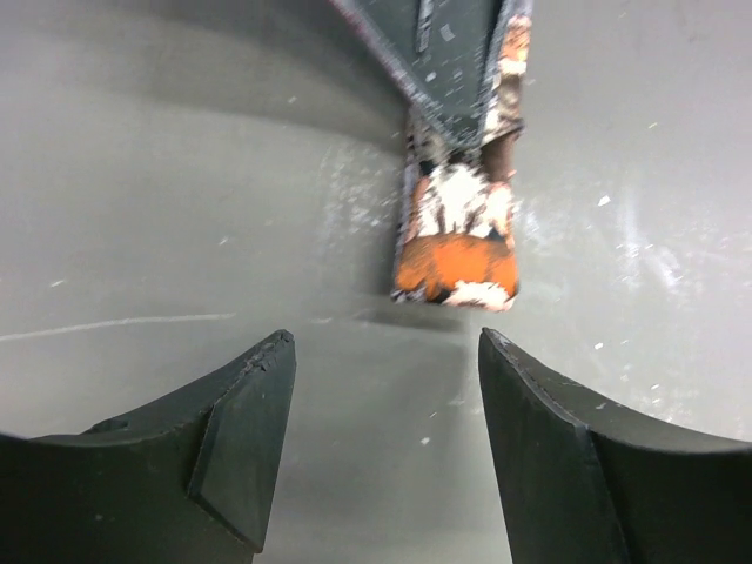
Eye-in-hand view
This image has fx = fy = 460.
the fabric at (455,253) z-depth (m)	0.133
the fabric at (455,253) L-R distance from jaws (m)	0.020 right
